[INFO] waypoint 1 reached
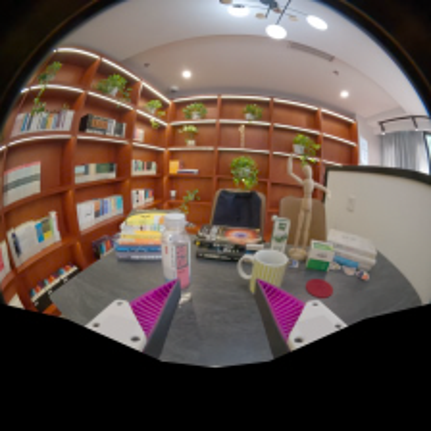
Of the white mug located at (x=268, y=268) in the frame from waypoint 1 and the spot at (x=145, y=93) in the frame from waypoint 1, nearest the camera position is the white mug located at (x=268, y=268) in the frame from waypoint 1.
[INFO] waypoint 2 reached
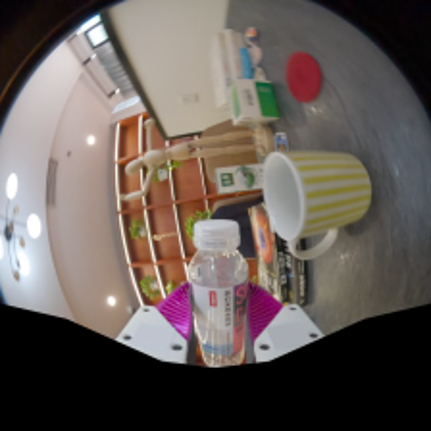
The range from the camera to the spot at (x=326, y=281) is 20.3 centimetres.
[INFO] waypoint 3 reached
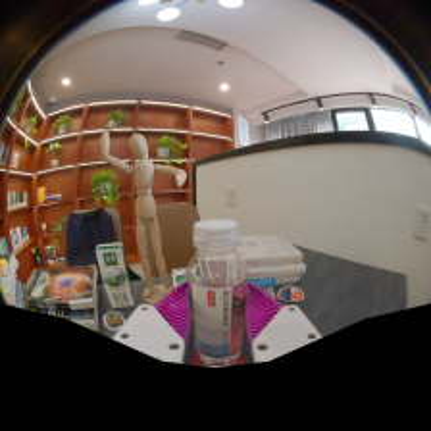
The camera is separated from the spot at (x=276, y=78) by 155.7 centimetres.
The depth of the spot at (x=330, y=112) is 171.0 centimetres.
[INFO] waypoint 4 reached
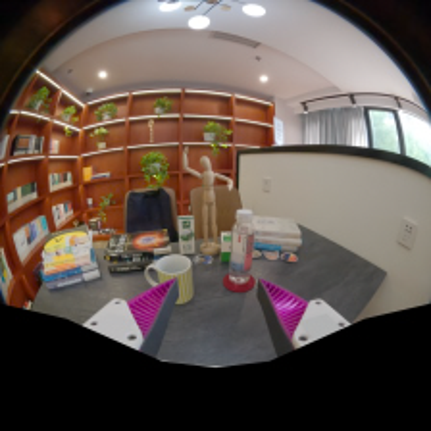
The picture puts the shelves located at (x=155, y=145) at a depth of 212.0 centimetres.
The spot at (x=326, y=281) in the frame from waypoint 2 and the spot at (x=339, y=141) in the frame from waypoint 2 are 20.1 centimetres apart.
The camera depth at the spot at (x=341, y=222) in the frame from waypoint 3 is 44.2 centimetres.
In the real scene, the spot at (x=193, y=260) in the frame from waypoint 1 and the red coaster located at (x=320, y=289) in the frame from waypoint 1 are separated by 39.4 centimetres, point to point.
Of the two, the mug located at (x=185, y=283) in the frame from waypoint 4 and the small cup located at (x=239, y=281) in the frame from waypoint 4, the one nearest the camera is the mug.
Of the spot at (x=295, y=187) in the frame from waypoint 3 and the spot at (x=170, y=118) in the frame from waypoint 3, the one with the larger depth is the spot at (x=170, y=118) in the frame from waypoint 3.
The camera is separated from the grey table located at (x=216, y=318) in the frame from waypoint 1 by 29.0 centimetres.
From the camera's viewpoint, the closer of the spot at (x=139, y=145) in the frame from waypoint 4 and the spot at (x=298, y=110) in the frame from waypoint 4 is the spot at (x=139, y=145) in the frame from waypoint 4.
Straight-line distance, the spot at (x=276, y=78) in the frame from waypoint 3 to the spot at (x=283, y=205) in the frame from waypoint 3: 207.7 centimetres.
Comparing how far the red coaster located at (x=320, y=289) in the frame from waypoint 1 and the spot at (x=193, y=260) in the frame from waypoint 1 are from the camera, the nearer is the red coaster located at (x=320, y=289) in the frame from waypoint 1.
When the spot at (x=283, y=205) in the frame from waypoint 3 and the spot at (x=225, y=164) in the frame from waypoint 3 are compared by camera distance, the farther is the spot at (x=225, y=164) in the frame from waypoint 3.
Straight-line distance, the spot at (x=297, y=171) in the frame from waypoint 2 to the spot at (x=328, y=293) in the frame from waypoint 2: 21.1 centimetres.
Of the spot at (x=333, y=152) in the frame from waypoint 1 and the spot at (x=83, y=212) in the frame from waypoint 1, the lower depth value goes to the spot at (x=83, y=212) in the frame from waypoint 1.
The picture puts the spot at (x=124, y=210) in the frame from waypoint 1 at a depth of 199.1 centimetres.
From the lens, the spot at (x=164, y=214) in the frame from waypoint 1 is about 61.9 centimetres away.
